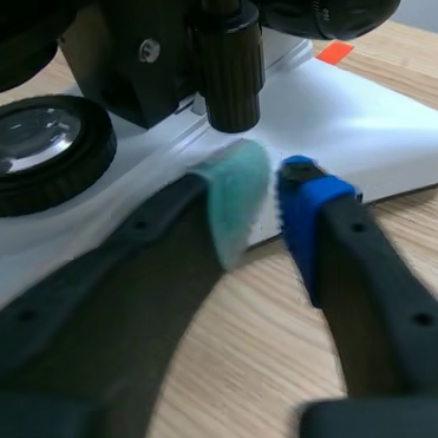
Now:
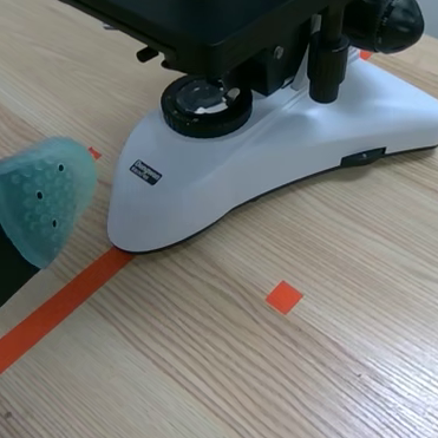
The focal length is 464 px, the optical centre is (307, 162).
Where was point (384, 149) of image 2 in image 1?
[359, 195]
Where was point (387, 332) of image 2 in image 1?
out of view
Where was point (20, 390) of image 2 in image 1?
out of view
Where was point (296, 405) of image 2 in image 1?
out of view
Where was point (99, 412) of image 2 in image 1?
out of view
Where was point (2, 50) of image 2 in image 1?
out of view
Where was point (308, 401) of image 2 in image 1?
out of view
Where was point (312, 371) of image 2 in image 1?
out of view
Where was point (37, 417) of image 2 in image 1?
out of view
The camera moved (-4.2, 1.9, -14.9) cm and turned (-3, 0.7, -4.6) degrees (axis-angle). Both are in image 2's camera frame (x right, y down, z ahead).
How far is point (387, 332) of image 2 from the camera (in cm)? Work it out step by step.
Match in image 1: out of view, so can't triangulate
Depth by eye ≈ 31.1 cm
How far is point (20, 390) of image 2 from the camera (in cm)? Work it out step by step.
Match in image 1: out of view, so can't triangulate
Depth by eye ≈ 26.9 cm
